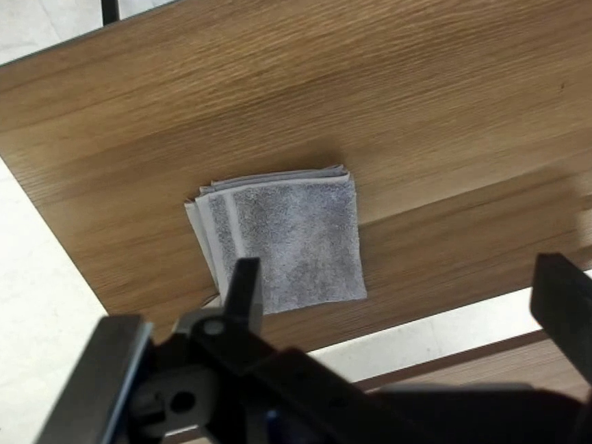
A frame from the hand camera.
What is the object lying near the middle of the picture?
It is a folded grey towel.
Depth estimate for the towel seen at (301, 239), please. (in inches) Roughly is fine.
The camera is 21 inches from the towel seen at (301, 239).
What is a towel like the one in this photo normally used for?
It is normally used for drying or wiping things.
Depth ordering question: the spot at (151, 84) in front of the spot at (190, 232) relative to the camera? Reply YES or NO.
YES
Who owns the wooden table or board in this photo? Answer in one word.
Unknown
